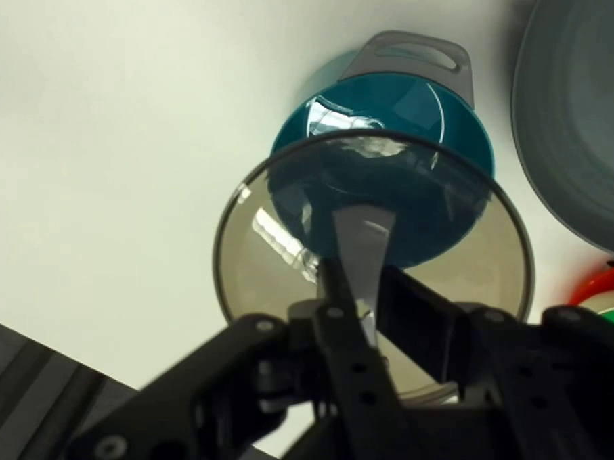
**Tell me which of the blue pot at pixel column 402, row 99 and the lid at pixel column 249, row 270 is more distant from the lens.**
The blue pot.

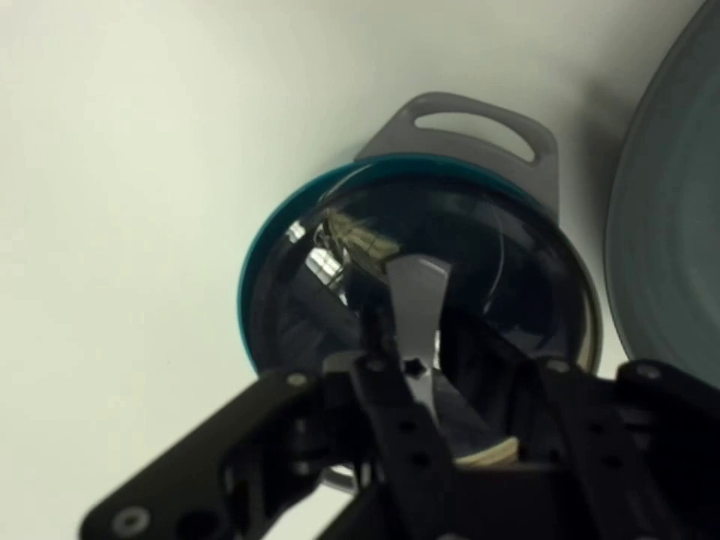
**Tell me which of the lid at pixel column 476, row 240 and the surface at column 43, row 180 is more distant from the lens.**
The surface at column 43, row 180.

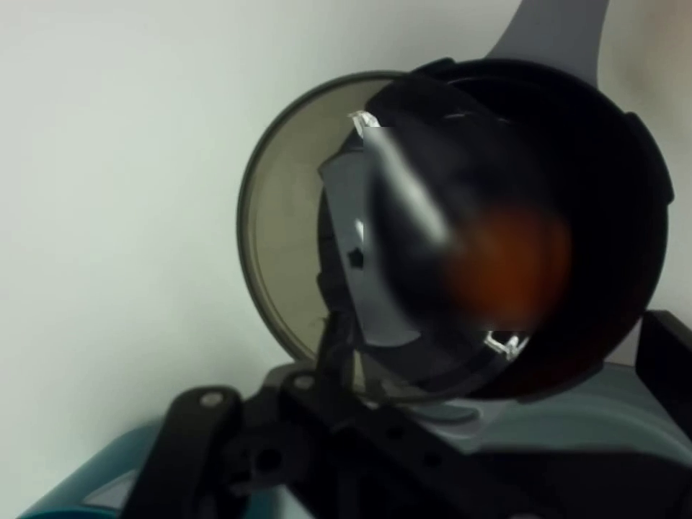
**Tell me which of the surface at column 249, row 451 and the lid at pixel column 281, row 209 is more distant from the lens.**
The lid at pixel column 281, row 209.

